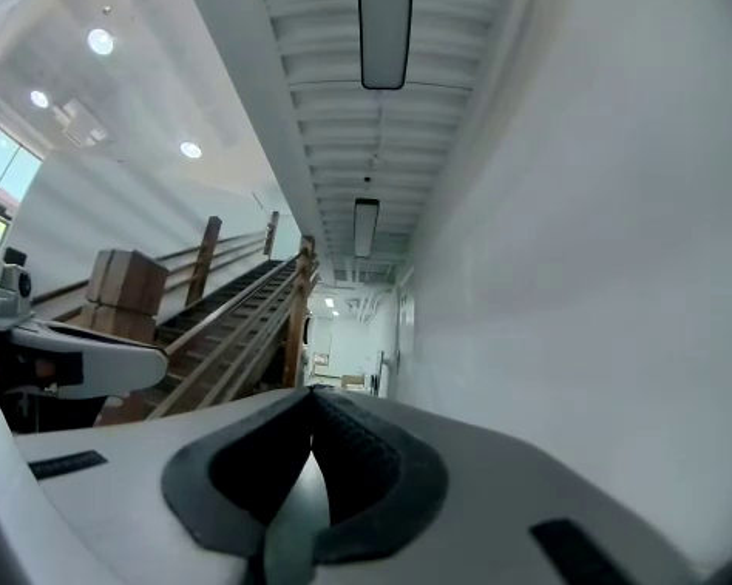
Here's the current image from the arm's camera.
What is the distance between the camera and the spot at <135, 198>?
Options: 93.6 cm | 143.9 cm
143.9 cm
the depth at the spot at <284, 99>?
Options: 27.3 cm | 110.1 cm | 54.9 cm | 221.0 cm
110.1 cm
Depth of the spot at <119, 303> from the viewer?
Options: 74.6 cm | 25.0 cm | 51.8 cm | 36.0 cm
36.0 cm
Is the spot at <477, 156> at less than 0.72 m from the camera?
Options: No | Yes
No
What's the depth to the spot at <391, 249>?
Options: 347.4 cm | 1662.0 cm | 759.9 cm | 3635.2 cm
347.4 cm
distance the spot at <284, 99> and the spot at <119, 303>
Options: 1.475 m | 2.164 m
1.475 m
